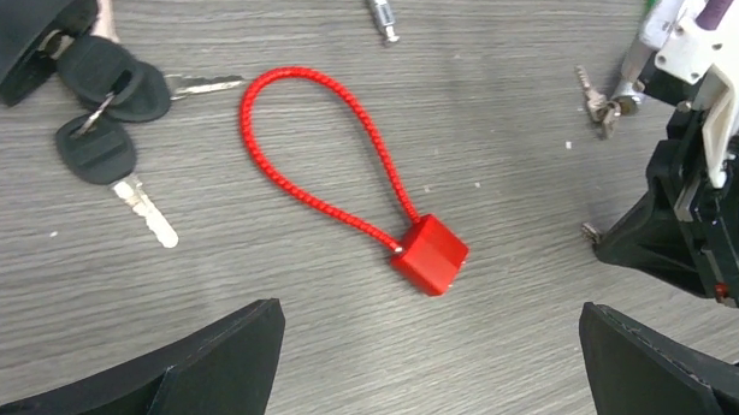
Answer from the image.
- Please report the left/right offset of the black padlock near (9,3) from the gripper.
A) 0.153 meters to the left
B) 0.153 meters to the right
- A
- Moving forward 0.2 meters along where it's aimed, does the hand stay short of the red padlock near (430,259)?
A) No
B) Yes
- A
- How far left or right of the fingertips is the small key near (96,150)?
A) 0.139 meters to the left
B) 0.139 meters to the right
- A
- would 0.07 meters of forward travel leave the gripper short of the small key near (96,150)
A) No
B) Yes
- B
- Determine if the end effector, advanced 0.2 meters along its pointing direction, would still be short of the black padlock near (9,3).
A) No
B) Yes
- A
